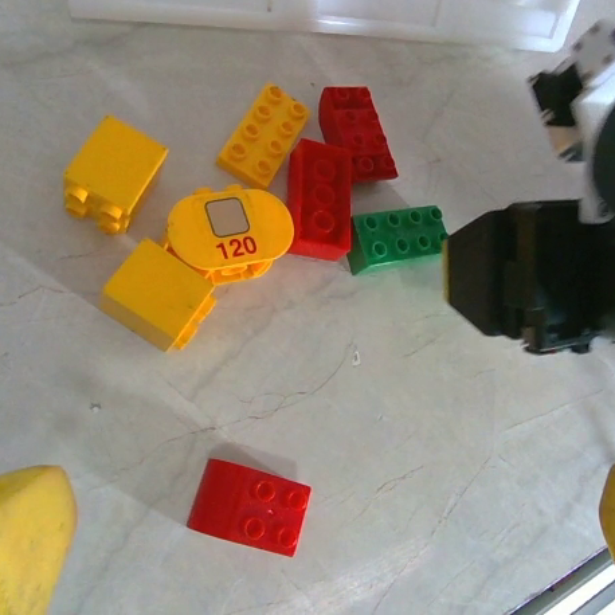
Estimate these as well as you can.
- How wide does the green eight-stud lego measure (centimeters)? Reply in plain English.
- I'd put it at 3.2 centimeters.
